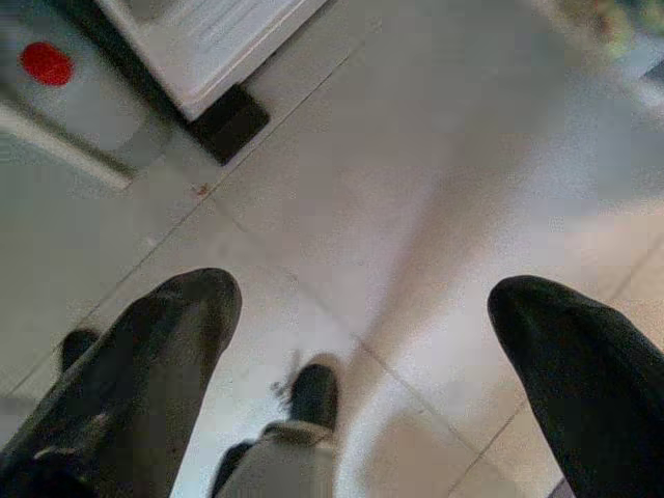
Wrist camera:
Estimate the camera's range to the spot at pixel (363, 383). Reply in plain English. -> In camera coordinates, the spot at pixel (363, 383) has a depth of 641 millimeters.
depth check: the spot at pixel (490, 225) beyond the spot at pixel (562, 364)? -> yep
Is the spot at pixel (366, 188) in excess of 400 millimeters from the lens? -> yep
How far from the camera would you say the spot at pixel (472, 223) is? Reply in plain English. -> The image puts the spot at pixel (472, 223) at a depth of 662 millimeters.
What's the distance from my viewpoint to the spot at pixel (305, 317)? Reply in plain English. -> In this image, the depth of the spot at pixel (305, 317) is roughly 651 millimeters.
